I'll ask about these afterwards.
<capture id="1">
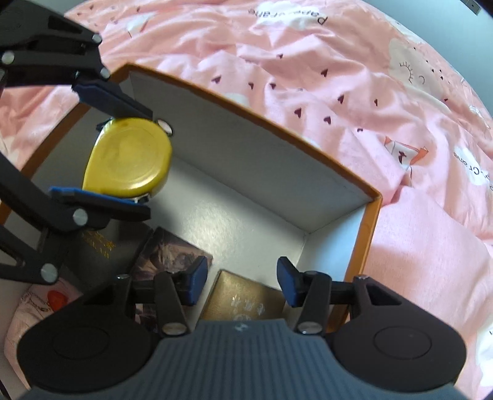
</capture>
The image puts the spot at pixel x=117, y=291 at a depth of 0.072 metres.
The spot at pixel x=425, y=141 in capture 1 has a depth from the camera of 0.286 metres.
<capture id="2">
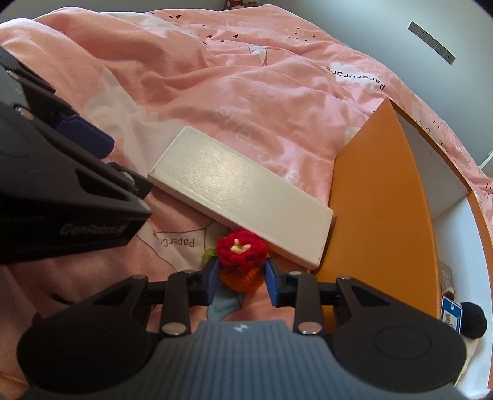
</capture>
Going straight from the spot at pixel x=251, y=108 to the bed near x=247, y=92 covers 0.026 metres.
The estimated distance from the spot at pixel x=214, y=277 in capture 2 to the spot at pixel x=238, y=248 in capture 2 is 0.028 metres.
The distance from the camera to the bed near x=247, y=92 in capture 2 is 0.262 metres.
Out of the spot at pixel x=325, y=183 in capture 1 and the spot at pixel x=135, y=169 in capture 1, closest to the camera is the spot at pixel x=135, y=169 in capture 1.
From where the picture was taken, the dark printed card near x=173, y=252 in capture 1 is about 0.187 metres away.
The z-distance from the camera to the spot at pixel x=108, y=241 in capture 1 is 0.170 metres.
